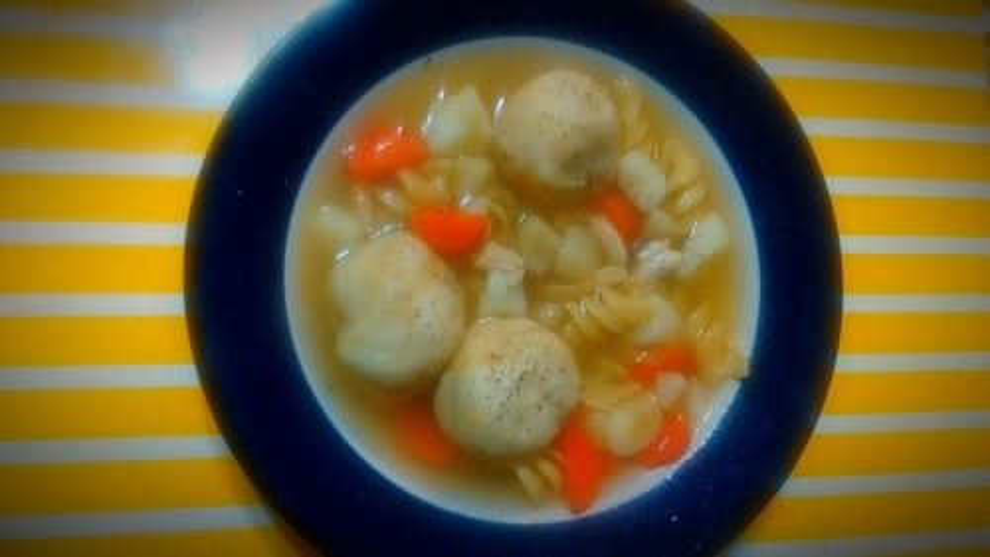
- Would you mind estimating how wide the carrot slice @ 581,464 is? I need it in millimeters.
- ~16 mm
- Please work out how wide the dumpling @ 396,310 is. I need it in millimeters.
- ~51 mm
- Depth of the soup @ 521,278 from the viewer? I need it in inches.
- ~19.7 in
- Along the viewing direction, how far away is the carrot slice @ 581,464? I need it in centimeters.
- ~49.3 cm
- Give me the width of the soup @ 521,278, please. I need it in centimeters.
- ~16.3 cm
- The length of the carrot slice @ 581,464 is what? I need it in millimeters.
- ~34 mm
